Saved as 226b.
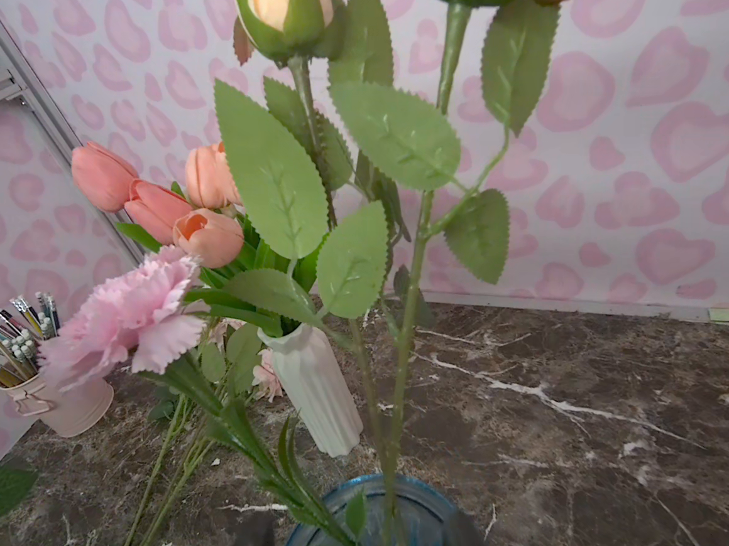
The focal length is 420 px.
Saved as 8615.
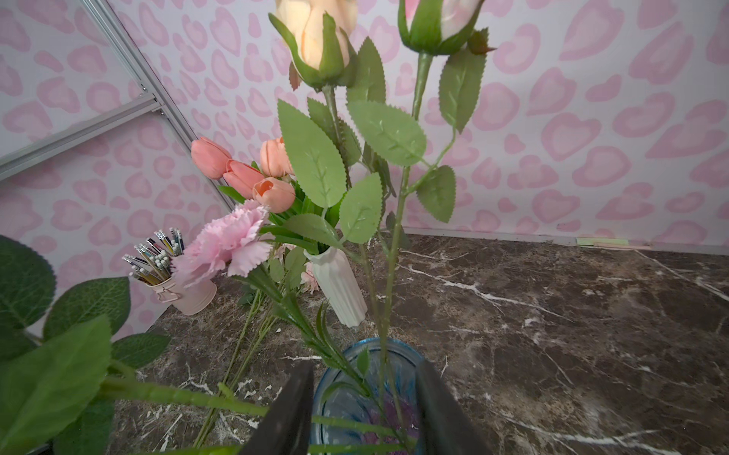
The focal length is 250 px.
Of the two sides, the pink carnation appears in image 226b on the left.
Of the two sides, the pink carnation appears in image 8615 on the left.
